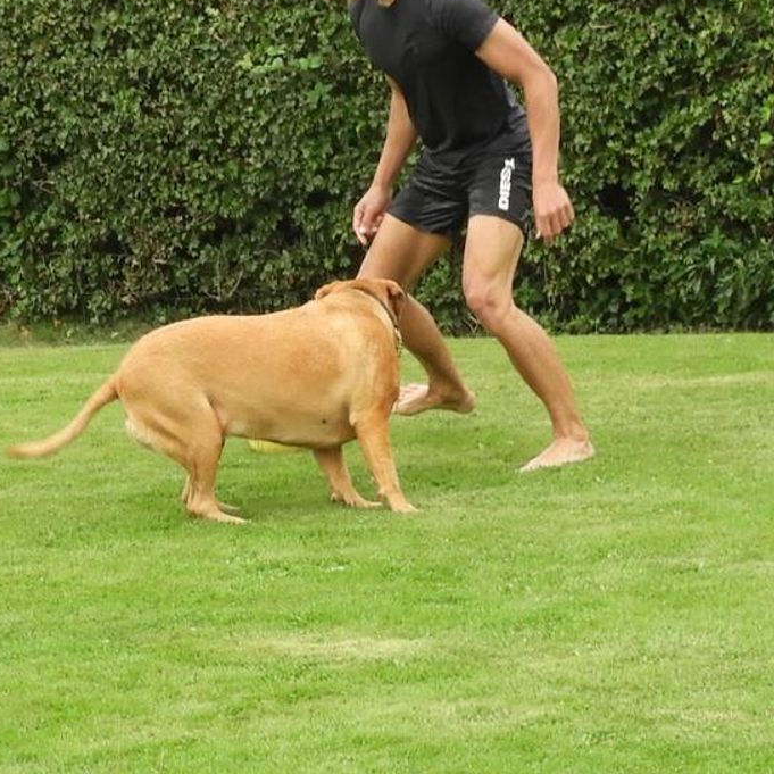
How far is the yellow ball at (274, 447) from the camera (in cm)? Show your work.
Endpoints: (248, 443), (299, 450)
Actual span ≈ 22.8 cm
Span in pixels = √((299 − 248)² + (450 − 443)²) = 51 px
Focal length ≈ 4520 px
Depth = focal length × actual span / span in pixels = 4520 × 22.8 / 51 = 2020.7 cm
